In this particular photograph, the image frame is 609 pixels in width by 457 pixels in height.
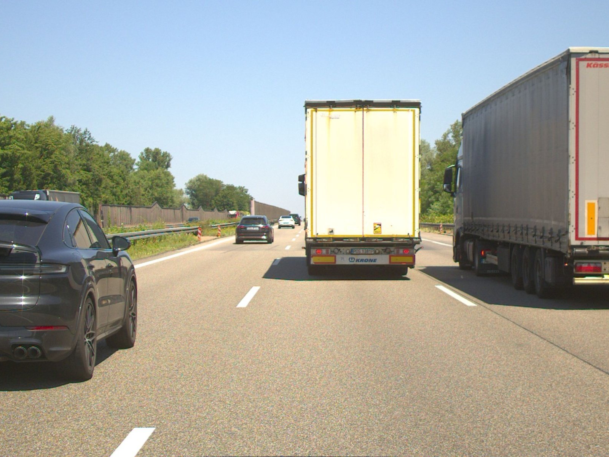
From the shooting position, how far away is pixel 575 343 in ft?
49.9

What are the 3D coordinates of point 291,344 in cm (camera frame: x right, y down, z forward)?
(-15, 133, 1504)

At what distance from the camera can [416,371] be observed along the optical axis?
12.6m

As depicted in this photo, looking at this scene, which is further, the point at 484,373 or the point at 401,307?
the point at 401,307

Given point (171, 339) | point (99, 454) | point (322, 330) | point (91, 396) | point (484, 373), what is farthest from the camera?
point (322, 330)

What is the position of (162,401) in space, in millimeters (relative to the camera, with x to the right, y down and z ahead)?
(-1159, 1398, 10617)

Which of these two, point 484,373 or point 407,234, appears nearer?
point 484,373

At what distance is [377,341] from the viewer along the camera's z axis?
1543 centimetres

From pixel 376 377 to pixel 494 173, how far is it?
1796 cm

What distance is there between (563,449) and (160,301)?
14.4 meters

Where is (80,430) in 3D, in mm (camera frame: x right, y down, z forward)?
(-1590, 1425, 9256)

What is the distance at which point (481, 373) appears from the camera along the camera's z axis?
41.0 ft

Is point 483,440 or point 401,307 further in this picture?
point 401,307

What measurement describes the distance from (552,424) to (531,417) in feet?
1.23

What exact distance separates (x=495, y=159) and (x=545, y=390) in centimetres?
1849

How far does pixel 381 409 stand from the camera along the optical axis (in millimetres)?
10191

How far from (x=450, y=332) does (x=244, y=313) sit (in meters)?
4.12

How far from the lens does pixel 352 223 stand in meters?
27.9

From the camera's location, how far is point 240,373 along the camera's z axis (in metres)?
12.5

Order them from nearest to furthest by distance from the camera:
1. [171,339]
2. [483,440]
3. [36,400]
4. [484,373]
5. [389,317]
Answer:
[483,440] → [36,400] → [484,373] → [171,339] → [389,317]

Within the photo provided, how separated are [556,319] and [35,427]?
1074 cm

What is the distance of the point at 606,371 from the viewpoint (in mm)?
12381

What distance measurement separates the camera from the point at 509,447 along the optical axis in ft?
28.1
